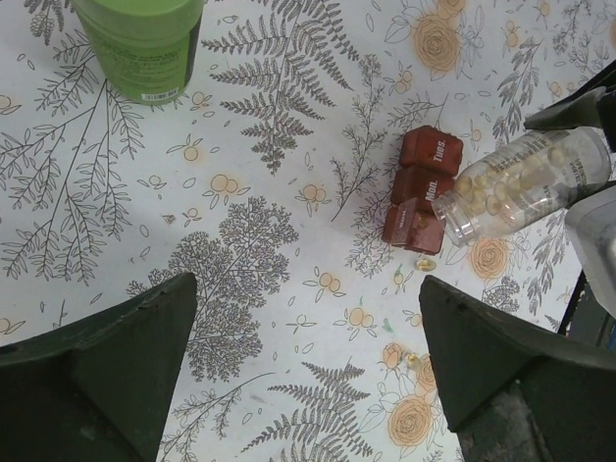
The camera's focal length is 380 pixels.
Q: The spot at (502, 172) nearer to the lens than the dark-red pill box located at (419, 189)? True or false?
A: true
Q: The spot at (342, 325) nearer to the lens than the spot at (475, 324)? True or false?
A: false
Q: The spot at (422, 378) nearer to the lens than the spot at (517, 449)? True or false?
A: false
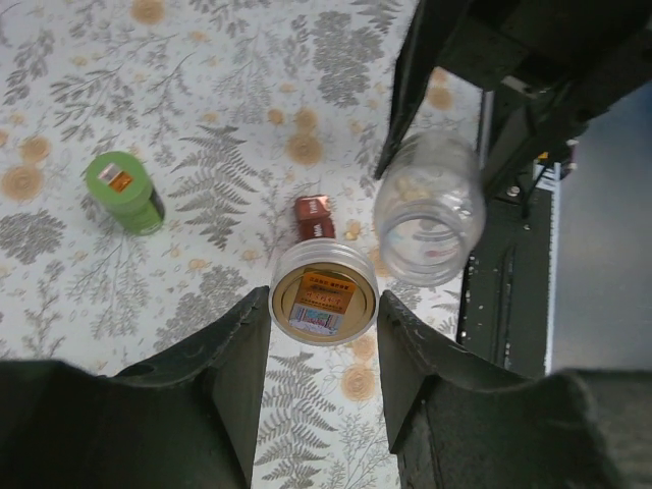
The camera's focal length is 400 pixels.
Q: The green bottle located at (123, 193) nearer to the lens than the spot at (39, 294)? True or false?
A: true
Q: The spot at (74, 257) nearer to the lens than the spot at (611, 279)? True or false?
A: true
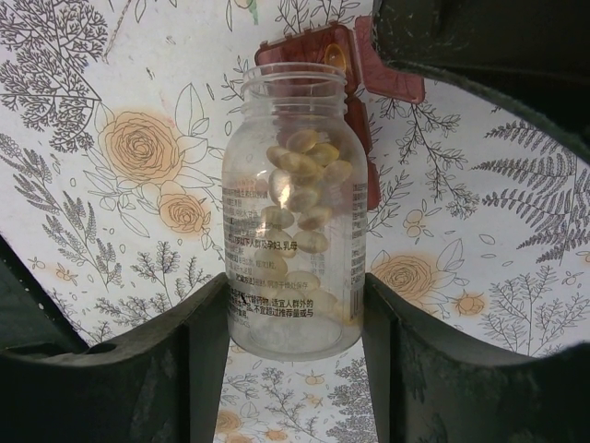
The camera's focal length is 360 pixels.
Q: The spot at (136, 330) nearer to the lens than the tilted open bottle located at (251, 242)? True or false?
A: true
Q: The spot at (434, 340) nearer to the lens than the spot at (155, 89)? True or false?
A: true
